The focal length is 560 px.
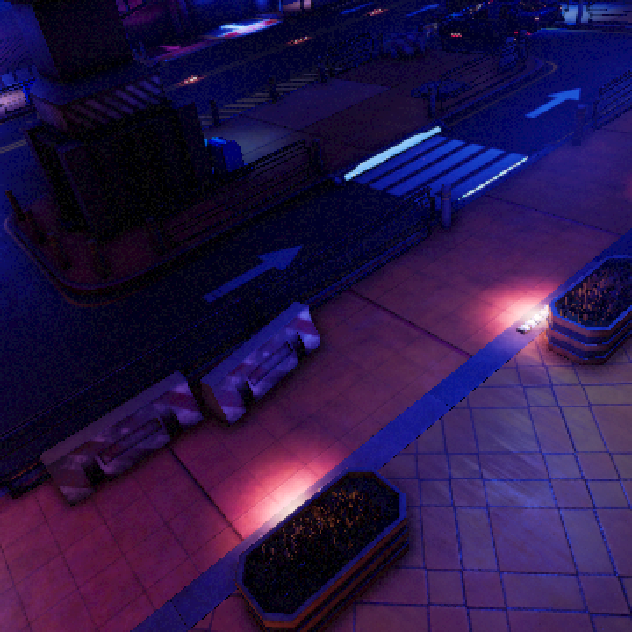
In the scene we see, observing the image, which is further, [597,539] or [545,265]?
[545,265]

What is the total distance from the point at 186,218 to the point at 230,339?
226 inches

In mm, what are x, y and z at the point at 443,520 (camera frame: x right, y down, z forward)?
(1685, 2742, 7811)

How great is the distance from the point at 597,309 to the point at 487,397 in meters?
2.35

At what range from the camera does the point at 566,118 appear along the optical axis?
1805 cm

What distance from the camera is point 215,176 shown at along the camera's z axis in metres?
17.7

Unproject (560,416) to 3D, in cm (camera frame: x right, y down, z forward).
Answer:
(370, 152, 890)

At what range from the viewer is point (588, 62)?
71.6 ft

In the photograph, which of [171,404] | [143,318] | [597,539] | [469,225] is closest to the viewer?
[597,539]

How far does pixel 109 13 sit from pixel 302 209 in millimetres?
7282

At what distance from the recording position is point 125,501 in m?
8.65

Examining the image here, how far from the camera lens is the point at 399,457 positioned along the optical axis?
8.68 meters

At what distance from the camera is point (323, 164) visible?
690 inches

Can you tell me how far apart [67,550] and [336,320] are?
6.20 m

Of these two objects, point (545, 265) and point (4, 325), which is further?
point (4, 325)

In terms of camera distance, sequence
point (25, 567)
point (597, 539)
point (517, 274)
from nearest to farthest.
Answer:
point (597, 539)
point (25, 567)
point (517, 274)

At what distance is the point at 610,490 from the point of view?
25.8ft

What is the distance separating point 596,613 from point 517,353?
4309mm

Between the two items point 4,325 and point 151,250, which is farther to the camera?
point 151,250

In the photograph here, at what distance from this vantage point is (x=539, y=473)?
820 centimetres

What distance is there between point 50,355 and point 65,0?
892 centimetres

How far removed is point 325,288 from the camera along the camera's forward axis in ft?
40.4

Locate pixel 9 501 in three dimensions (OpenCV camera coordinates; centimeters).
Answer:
(-500, 300, 892)
